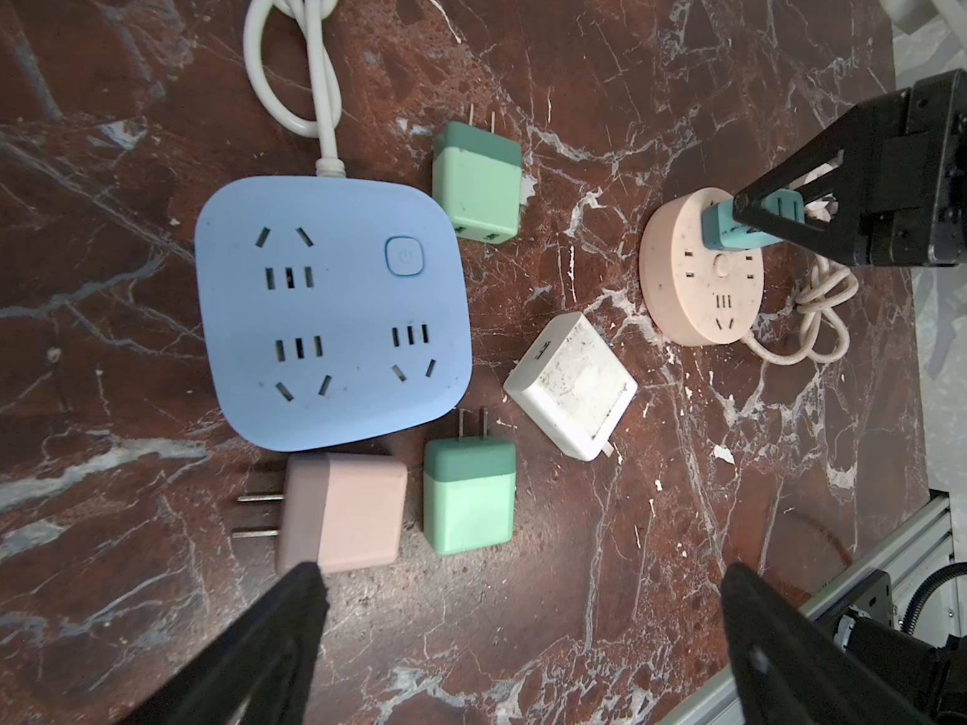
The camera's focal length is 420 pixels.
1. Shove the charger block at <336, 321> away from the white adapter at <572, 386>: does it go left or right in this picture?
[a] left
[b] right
a
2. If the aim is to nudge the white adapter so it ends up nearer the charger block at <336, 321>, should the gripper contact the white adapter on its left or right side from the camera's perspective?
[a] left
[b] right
b
